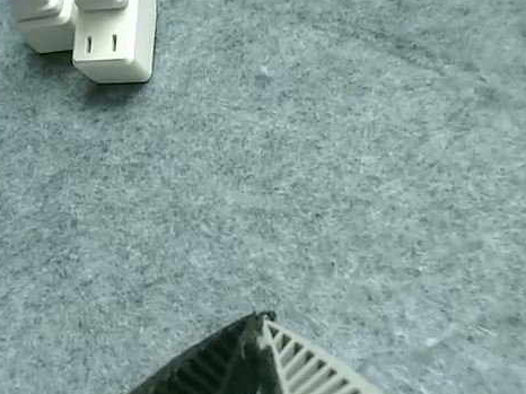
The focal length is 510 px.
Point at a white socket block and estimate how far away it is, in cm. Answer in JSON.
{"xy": [112, 38], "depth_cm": 21.4}
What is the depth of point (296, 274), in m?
0.190
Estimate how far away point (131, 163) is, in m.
0.219
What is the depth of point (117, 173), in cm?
21.9
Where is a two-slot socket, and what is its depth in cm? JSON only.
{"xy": [89, 38], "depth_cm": 21.7}
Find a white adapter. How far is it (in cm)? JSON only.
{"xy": [42, 5], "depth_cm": 21.8}
